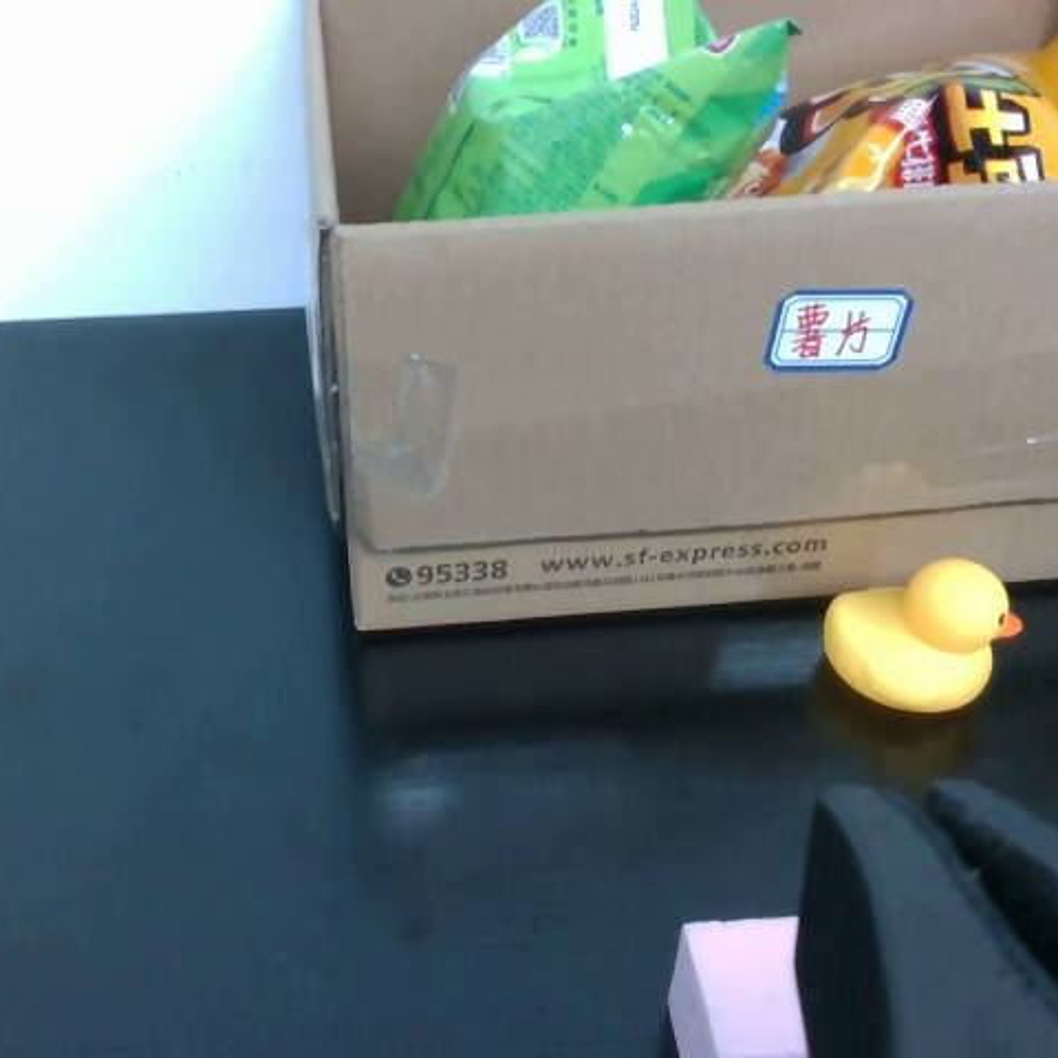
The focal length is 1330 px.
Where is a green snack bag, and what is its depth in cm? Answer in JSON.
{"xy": [605, 104], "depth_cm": 41.2}
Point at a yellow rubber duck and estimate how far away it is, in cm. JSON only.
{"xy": [909, 649], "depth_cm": 41.3}
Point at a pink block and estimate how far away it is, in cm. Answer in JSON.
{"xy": [732, 1001], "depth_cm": 31.2}
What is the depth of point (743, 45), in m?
0.402
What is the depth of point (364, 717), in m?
0.418
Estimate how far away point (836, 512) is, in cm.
42.5
